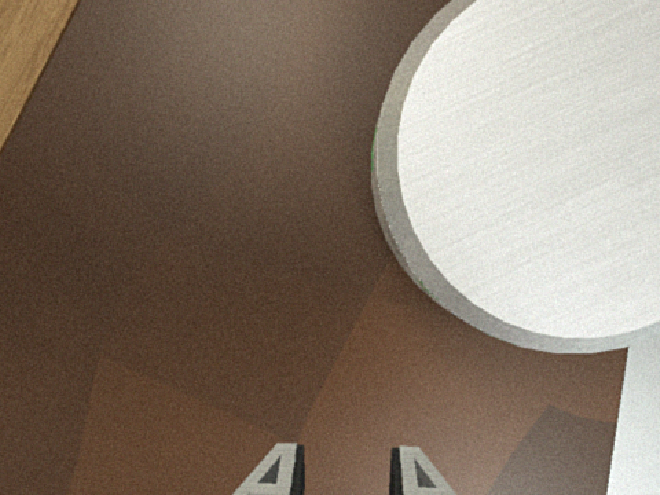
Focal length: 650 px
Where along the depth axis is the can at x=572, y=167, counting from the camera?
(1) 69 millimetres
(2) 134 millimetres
(2)

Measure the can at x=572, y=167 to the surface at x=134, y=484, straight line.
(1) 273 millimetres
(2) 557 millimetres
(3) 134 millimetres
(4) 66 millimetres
(3)

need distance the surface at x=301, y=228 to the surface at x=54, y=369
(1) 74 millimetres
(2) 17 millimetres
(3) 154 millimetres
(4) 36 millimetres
(1)

